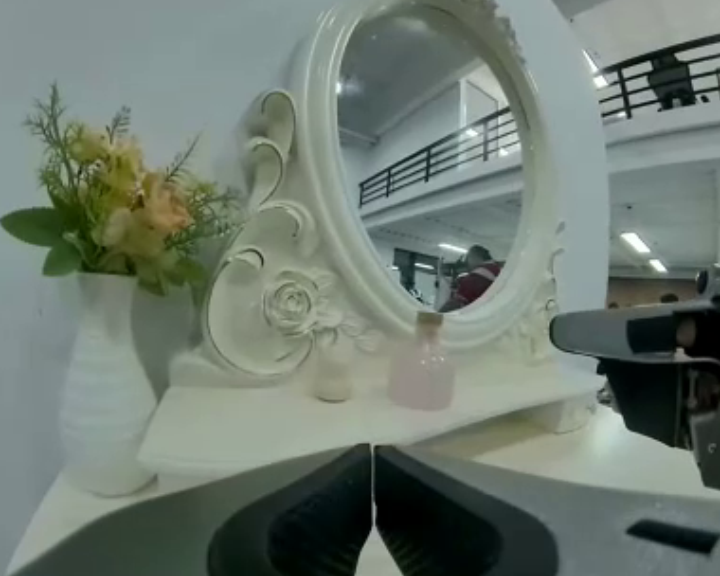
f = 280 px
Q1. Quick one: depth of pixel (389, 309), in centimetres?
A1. 34.4cm from the camera.

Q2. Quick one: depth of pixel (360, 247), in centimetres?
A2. 32.0cm from the camera.

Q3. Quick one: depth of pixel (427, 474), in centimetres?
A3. 7.7cm from the camera.

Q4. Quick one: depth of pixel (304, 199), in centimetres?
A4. 29.8cm from the camera.

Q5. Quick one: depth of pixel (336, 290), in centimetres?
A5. 32.6cm from the camera.

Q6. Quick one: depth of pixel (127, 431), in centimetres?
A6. 18.5cm from the camera.

